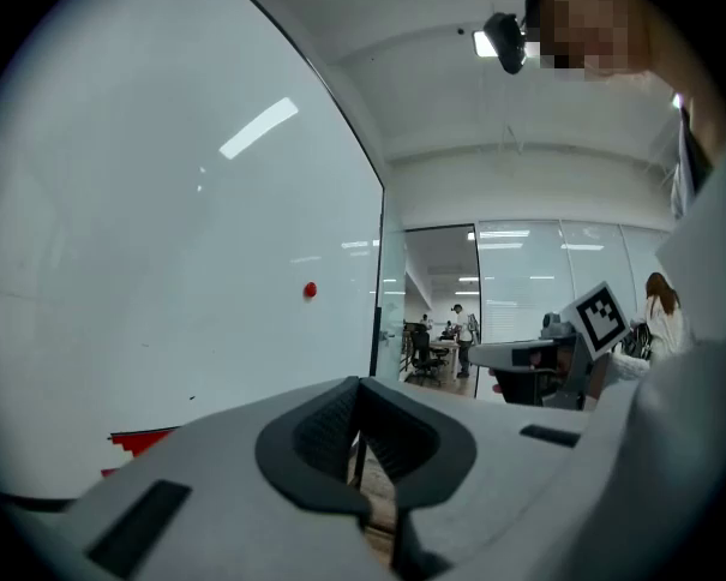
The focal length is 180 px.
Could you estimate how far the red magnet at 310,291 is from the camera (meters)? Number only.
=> 0.35
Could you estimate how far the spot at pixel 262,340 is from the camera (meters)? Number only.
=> 0.25
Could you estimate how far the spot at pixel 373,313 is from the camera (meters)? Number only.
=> 0.68
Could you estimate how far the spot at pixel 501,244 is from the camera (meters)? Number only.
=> 1.77
